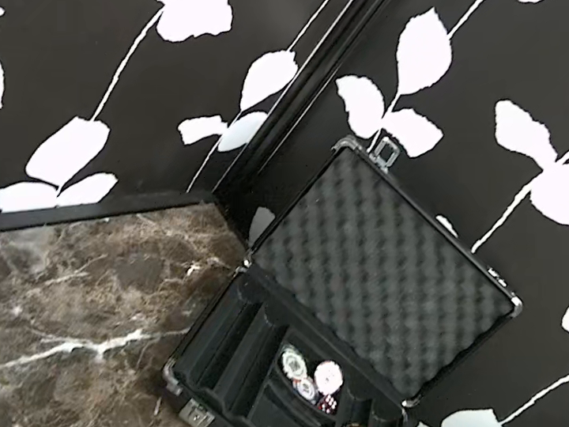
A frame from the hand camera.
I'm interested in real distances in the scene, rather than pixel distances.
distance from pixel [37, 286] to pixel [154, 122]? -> 219 millimeters
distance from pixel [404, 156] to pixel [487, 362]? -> 287 millimeters
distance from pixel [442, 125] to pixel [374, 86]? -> 115 millimeters
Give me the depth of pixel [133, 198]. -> 748 millimeters
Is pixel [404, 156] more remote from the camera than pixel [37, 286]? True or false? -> true
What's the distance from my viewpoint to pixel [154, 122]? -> 661 millimeters
